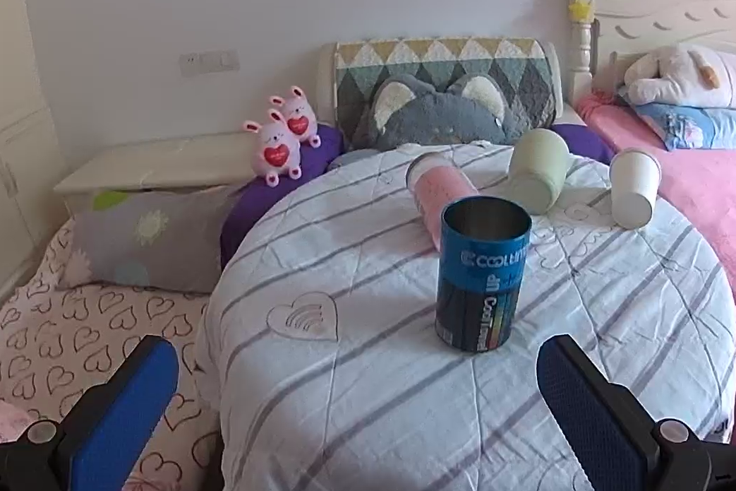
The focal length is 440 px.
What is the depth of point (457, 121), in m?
1.108
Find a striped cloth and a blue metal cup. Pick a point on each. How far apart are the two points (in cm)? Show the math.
Striped cloth: at (382, 454), depth ≈ 26.1 cm
Blue metal cup: at (463, 304), depth ≈ 30.5 cm
Offset in the image plane ≈ 11.4 cm
Depth offset = 30.5 - 26.1 = 4.4 cm
Straight-line distance = sqrt(offset in the image plane^2 + depth offset^2) = sqrt(11.4^2 + 4.4^2) = 12.2 cm
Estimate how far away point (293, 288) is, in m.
0.416
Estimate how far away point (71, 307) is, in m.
1.071
